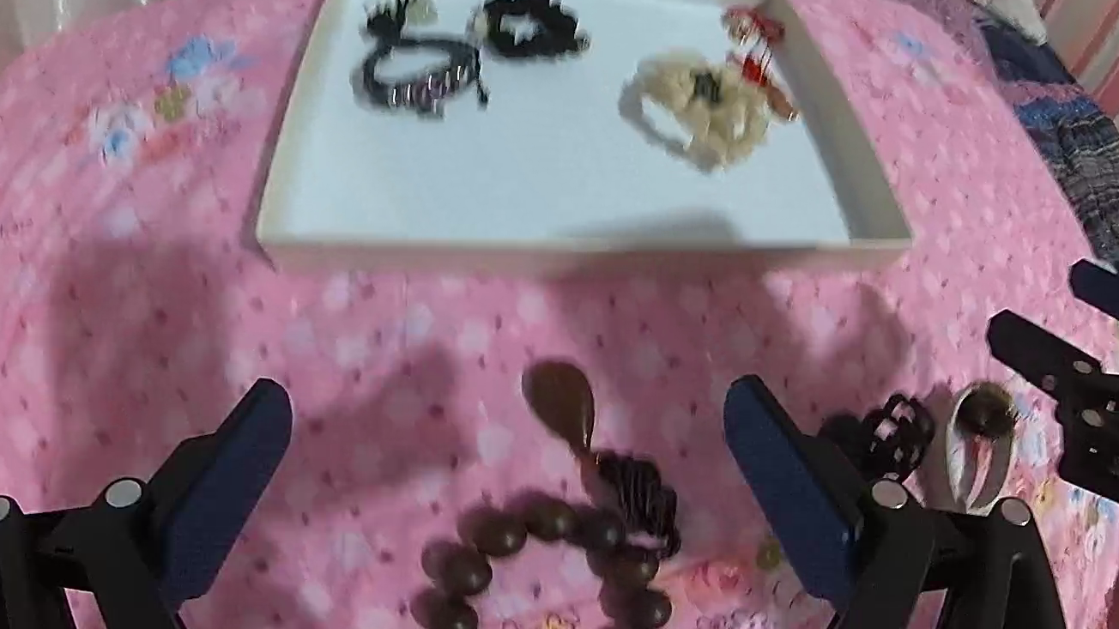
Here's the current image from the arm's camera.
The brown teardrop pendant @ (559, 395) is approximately 2.3 centimeters in width.
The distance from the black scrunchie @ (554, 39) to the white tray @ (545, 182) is 10.0 centimeters.
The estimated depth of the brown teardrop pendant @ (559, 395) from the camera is 20.3 centimeters.
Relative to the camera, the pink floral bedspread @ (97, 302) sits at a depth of 20.4 centimeters.
